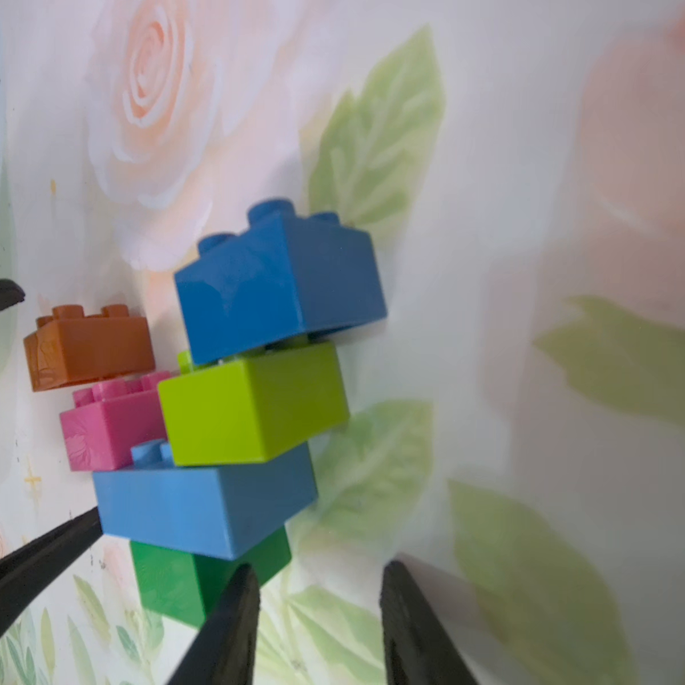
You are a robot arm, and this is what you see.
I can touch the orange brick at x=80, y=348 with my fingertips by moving 3.2 inches to the left, 1.3 inches up and 2.0 inches forward.
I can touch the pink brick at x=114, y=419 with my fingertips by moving 2.6 inches to the left, 0.7 inches up and 1.5 inches forward.
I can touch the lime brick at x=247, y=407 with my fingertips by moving 0.6 inches to the left, 1.7 inches up and 0.2 inches forward.
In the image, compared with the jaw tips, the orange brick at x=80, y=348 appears higher.
